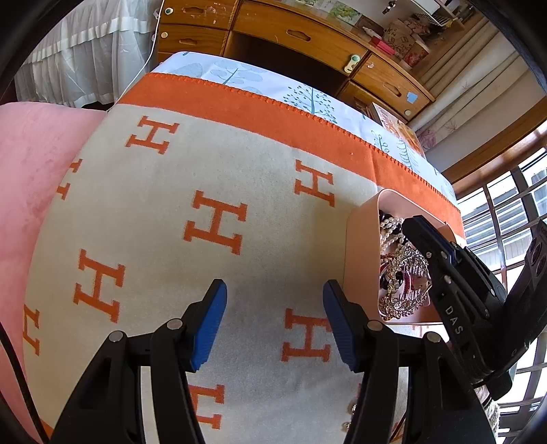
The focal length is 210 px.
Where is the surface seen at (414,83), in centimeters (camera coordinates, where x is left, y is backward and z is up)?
(-54.6, -51.5, 57.2)

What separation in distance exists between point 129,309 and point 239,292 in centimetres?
8.5

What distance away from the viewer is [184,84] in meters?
0.20

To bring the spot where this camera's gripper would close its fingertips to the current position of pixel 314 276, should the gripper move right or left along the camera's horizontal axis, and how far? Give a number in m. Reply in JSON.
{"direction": "right", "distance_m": 0.036}

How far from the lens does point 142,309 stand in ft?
0.40

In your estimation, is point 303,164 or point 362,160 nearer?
point 303,164

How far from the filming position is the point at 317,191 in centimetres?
20.5

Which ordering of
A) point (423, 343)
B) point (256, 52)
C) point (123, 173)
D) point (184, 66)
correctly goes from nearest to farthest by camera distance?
point (423, 343) → point (123, 173) → point (184, 66) → point (256, 52)

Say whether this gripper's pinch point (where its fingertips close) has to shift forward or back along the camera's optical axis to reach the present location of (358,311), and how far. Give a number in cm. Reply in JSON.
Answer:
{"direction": "back", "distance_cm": 4.6}

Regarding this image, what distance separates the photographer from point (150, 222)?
144 mm

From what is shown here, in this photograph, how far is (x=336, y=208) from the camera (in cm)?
20.6

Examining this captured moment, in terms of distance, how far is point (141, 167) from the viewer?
0.15 meters

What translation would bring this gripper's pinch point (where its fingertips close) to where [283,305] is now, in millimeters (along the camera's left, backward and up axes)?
(-9, -28, -23)

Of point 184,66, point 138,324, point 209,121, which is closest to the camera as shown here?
point 138,324

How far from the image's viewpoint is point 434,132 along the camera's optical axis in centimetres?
64.4

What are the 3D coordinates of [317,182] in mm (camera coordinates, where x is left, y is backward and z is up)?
(-47, -210, 51)

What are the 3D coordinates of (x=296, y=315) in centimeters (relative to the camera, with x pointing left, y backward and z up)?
(-1.9, -15.9, -6.7)

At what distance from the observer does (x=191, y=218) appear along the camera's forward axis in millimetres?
156

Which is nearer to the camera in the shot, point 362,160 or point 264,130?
point 264,130

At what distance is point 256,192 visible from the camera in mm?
182

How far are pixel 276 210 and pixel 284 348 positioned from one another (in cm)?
11.6

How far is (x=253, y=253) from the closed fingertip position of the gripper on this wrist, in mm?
40

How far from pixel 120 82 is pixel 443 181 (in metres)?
1.25

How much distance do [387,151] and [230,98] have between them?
255mm

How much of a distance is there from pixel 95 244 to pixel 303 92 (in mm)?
328

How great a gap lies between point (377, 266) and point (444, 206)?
32.8 cm

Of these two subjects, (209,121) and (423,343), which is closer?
(423,343)
